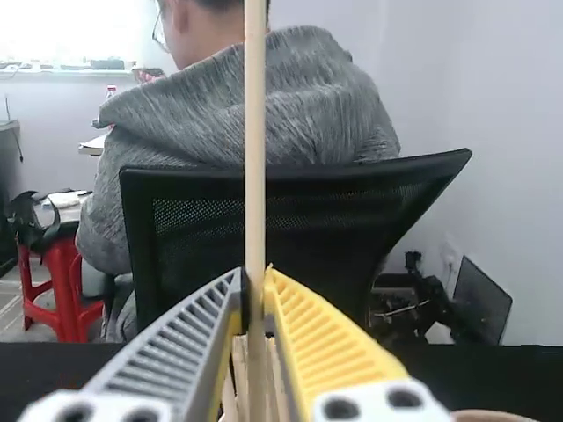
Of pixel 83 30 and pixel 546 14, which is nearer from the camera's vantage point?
pixel 546 14

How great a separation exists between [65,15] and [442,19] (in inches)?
59.70

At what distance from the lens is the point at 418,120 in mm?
1468

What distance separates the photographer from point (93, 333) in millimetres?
1389

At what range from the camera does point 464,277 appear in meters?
1.266

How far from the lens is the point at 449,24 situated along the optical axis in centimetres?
127.8

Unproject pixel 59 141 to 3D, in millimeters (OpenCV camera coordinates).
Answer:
(-977, -297, 1846)

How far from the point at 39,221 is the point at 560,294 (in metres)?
1.453

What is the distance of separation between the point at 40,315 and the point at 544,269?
1515mm

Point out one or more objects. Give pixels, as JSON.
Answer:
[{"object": "black chair", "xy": [291, 220]}, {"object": "wooden chopstick", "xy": [255, 132]}]

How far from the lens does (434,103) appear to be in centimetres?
137.4

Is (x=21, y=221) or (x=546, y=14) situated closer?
(x=546, y=14)

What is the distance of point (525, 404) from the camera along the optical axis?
376 millimetres

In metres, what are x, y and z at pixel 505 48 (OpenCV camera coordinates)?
(0.616, -0.415, 1.059)

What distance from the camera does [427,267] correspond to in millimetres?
1470

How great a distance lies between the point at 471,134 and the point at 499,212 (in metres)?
0.254

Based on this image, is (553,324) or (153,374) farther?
(553,324)

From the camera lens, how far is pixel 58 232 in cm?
125.9
